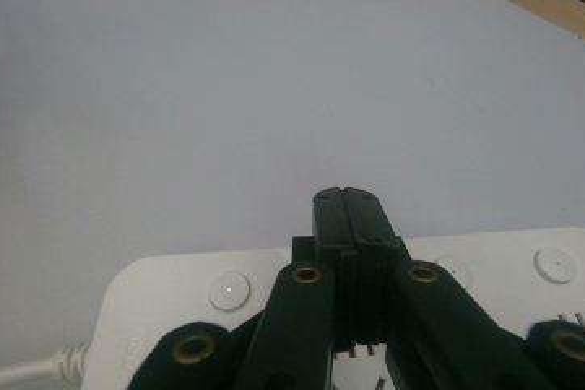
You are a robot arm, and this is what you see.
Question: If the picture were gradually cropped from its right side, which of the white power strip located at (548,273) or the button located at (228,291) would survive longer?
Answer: the button

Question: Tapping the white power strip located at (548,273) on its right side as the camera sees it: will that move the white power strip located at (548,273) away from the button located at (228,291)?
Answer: no

